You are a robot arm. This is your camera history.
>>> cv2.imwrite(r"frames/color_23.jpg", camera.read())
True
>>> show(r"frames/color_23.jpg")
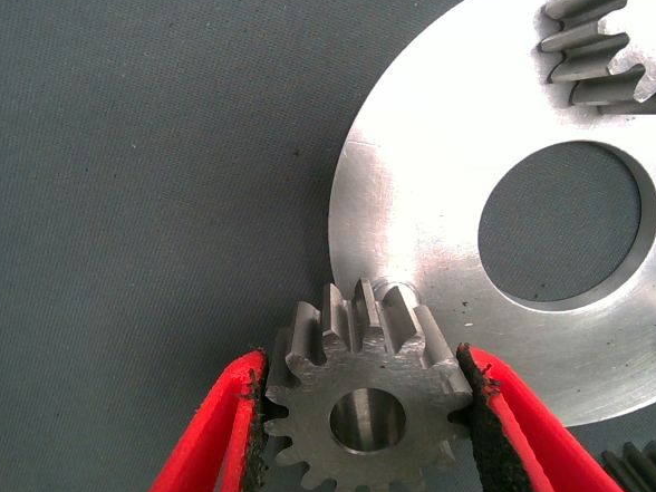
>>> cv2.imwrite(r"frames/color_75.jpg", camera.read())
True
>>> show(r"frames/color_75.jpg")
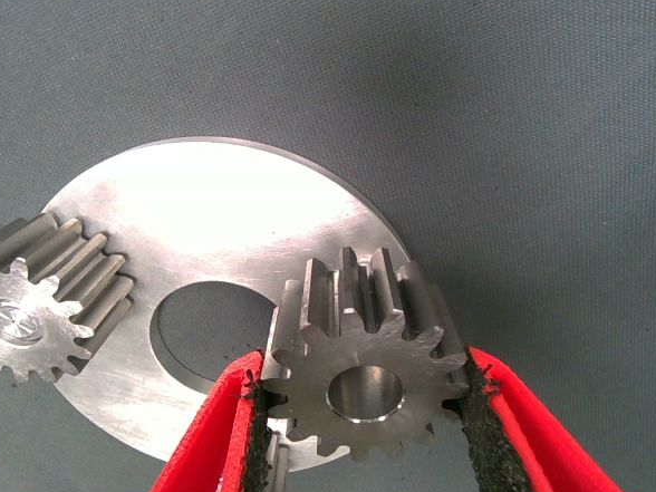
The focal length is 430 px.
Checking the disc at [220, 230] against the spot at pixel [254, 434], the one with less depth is the spot at pixel [254, 434].
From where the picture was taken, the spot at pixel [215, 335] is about 15.4 centimetres away.
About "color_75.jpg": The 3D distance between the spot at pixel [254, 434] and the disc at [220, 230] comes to 6.8 centimetres.
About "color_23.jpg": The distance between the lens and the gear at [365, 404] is 9.1 centimetres.
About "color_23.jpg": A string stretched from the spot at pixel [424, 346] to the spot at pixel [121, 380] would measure 12.2 centimetres.
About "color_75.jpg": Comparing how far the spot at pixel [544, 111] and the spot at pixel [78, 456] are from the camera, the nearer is the spot at pixel [544, 111].
